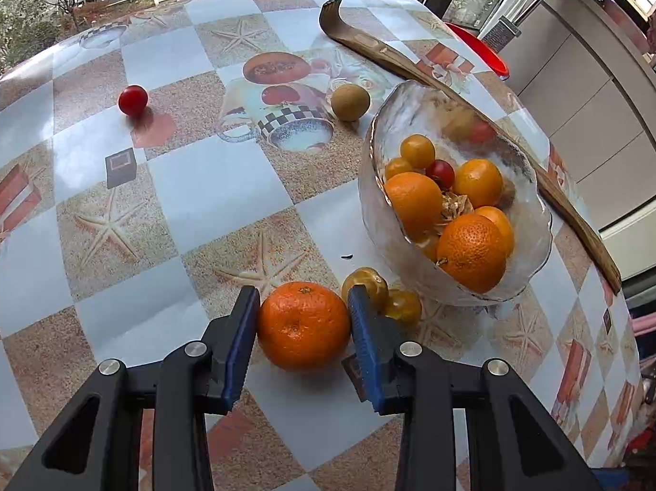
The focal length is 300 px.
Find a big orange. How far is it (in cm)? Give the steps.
Pixel: (414, 193)
Endpoints: (403, 172), (431, 227)
Apparent span = sqrt((431 - 403)^2 + (227 - 172)^2) = 62 px
Actual span: about 3.1 cm
Distance from the camera = focal length * actual span / apparent span = 300 * 3.1 / 62 = 15.0 cm
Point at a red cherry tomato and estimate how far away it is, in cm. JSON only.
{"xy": [132, 101], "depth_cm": 15.4}
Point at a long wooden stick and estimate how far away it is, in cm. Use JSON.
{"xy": [337, 30], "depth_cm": 23.6}
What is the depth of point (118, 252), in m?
0.13
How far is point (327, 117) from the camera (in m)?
0.19
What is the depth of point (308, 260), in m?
0.15
